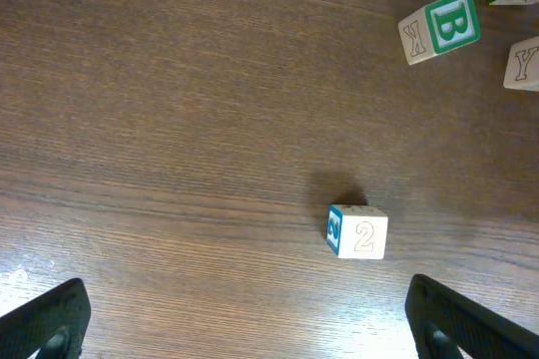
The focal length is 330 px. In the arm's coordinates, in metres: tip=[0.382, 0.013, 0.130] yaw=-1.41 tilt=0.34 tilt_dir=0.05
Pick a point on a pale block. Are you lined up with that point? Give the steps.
Pale block: at (536, 73)
Where the gripper would land: (241, 204)
Gap right in the image ≈ 0.187 m
Gap up in the image ≈ 0.090 m
Image right, in the arm's axes = (cos(yaw), sin(yaw)) = (cos(-1.41), sin(-1.41)) = (0.160, -0.987)
Image up, in the arm's axes = (-sin(yaw), cos(yaw)) = (0.987, 0.160)
Move = gap right × image right + gap up × image up = 0.187 × (0.160, -0.987) + 0.090 × (0.987, 0.160) = (0.119, -0.170) m
Target = tip + move = (0.382, 0.013) + (0.119, -0.170) = (0.501, -0.157) m
Length of the move = √(0.119² + (-0.170)²) = 0.208 m
Lined up (within 0.02 m)? 0.208 ≥ 0.02, so no
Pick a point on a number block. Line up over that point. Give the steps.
Number block: at (356, 223)
Where the gripper would land: (241, 204)
Gap right in the image ≈ 0.074 m
Gap up in the image ≈ -0.007 m
Image right, in the arm's axes = (cos(yaw), sin(yaw)) = (cos(-1.41), sin(-1.41)) = (0.160, -0.987)
Image up, in the arm's axes = (-sin(yaw), cos(yaw)) = (0.987, 0.160)
Move = gap right × image right + gap up × image up = 0.074 × (0.160, -0.987) + (-0.007) × (0.987, 0.160) = (0.005, -0.074) m
Target = tip + move = (0.382, 0.013) + (0.005, -0.074) = (0.387, -0.061) m
Length of the move = √(0.005² + (-0.074)²) = 0.074 m
Lined up before moving (within 0.02 m)? 0.074 ≥ 0.02, so no
